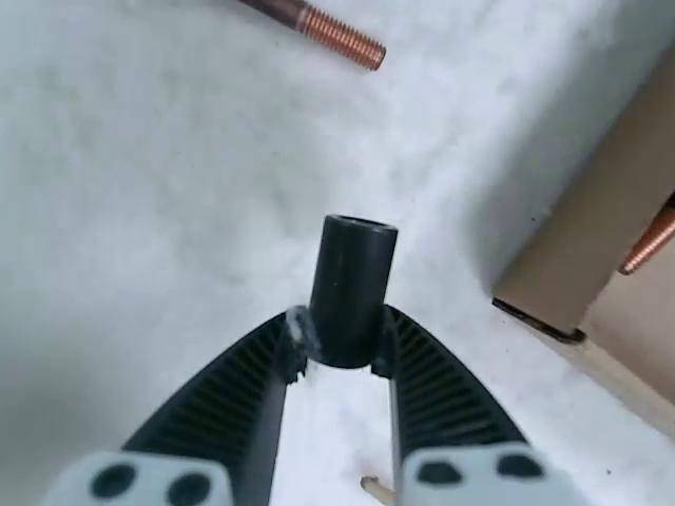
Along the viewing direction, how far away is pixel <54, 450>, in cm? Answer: That's 16.5 centimetres.
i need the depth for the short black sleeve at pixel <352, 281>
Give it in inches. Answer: I'd estimate 4.6 inches.
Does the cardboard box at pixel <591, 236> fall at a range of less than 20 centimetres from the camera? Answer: Yes
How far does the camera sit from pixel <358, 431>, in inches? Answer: Around 7.0 inches.
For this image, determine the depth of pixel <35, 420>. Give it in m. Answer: Maybe 0.163 metres.
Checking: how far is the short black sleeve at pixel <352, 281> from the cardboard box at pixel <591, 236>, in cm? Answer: They're about 8.6 centimetres apart.
